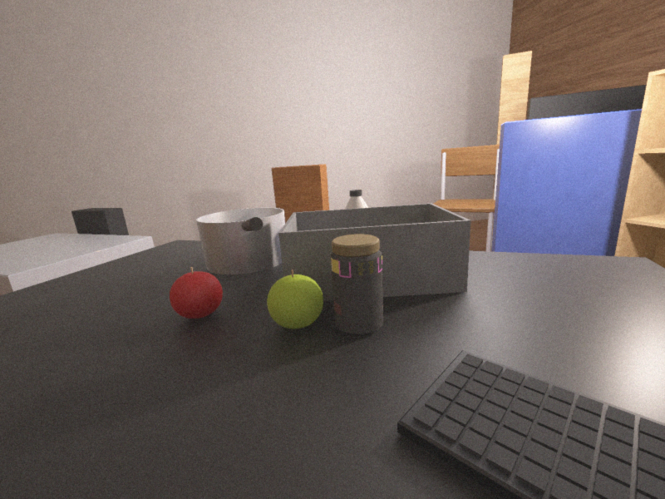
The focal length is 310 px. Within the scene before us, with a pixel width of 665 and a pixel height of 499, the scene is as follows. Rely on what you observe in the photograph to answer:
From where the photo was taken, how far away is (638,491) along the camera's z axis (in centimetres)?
19.5

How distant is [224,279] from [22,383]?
0.333 meters

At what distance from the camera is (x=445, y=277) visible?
51.4cm

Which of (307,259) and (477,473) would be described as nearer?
(477,473)

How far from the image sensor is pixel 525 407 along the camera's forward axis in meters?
0.261

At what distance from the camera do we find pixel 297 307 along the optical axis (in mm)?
407

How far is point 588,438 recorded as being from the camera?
23.0 cm

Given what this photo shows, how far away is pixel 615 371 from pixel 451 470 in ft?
0.724

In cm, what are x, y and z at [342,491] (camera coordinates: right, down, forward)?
(0.7, 17.0, 22.2)

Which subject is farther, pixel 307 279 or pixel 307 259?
pixel 307 259

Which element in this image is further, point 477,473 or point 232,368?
point 232,368

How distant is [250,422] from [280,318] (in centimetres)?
14.5

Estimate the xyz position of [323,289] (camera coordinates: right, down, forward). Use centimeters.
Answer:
(-1.4, 6.5, 51.9)

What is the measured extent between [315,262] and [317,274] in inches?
0.80

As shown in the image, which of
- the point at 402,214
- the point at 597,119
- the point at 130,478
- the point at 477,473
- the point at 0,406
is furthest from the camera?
the point at 597,119

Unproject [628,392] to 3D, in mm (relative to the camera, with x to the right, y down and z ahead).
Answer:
(274, 132, 291)

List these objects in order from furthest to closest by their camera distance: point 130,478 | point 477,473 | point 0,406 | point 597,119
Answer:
point 597,119 → point 0,406 → point 130,478 → point 477,473

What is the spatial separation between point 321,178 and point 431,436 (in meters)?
1.687

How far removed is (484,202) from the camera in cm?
225.4

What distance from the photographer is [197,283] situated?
1.532 feet

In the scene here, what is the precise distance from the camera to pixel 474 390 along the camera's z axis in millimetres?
283

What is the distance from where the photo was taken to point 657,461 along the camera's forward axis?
0.688ft

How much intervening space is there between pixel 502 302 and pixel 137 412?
1.595ft
